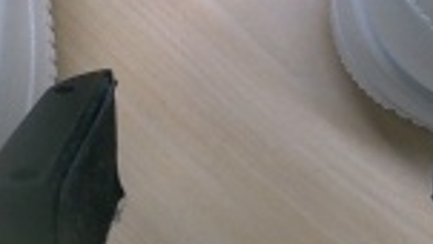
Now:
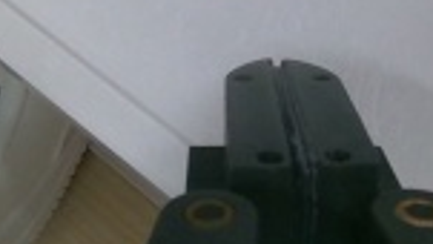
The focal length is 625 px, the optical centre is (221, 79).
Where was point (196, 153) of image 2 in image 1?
on the gripper
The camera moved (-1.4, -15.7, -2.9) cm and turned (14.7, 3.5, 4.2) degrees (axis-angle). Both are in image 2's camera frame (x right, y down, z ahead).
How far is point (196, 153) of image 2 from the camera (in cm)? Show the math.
Same point in image 1: it moves with the camera, so can't triangulate
Depth ≈ 8.8 cm
